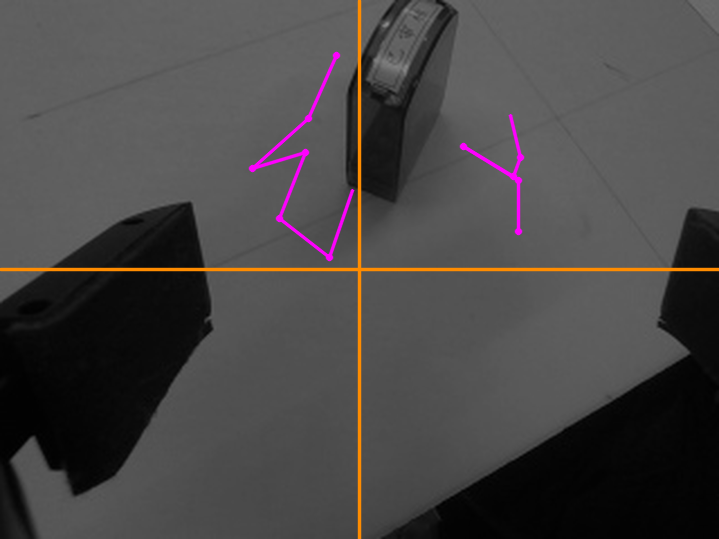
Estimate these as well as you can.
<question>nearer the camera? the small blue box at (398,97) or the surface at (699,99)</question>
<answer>small blue box at (398,97)</answer>
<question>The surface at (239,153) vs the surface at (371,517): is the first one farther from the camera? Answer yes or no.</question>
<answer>yes</answer>
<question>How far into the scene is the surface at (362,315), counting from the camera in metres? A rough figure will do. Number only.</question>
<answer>0.17</answer>
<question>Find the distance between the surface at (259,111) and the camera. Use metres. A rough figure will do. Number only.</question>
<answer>0.20</answer>
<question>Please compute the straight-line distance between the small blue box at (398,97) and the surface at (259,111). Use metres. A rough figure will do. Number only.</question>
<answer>0.08</answer>
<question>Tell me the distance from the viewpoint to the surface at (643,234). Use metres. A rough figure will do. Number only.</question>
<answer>0.18</answer>
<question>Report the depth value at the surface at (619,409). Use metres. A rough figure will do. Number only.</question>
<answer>0.18</answer>
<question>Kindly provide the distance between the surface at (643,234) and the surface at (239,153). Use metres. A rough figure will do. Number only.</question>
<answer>0.16</answer>
